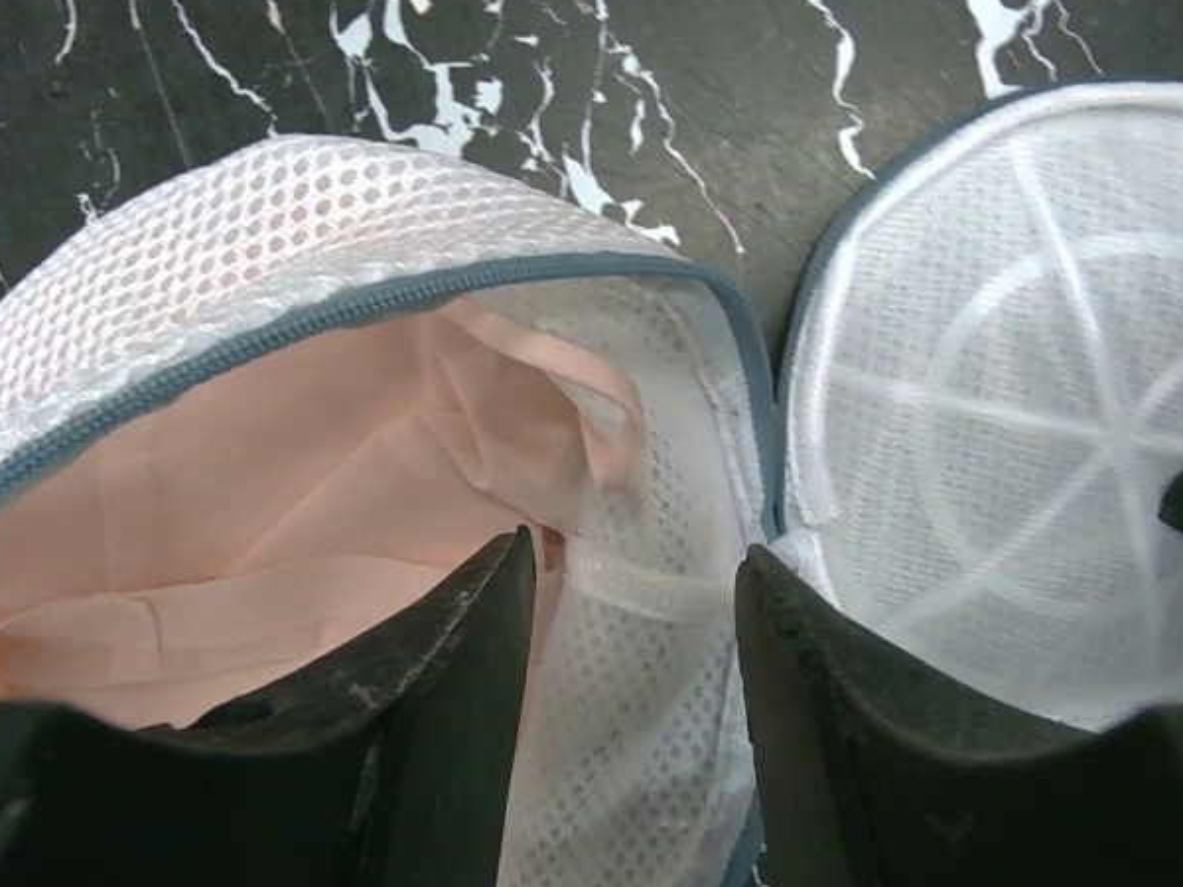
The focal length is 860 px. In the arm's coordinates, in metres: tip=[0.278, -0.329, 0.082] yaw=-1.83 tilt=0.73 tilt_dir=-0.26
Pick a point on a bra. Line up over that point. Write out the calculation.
Bra: at (275, 507)
Going straight down, the gripper lands at: (632, 540)
Offset right in the image ~ -0.073 m
Offset up in the image ~ 0.006 m
Image right, in the arm's axes = (cos(yaw), sin(yaw)) = (cos(-1.83), sin(-1.83)) = (-0.256, -0.967)
Image up, in the arm's axes = (-sin(yaw), cos(yaw)) = (0.967, -0.256)
Move = offset right * image right + offset up * image up = -0.073 * (-0.256, -0.967) + 0.006 * (0.967, -0.256) = (0.024, 0.069) m
New position = tip + move = (0.278, -0.329) + (0.024, 0.069) = (0.302, -0.260) m
Length of the move = sqrt(0.024**2 + 0.069**2) = 0.073 m
Lined up to begin with (within 0.02 m)? 0.073 >= 0.02, so no
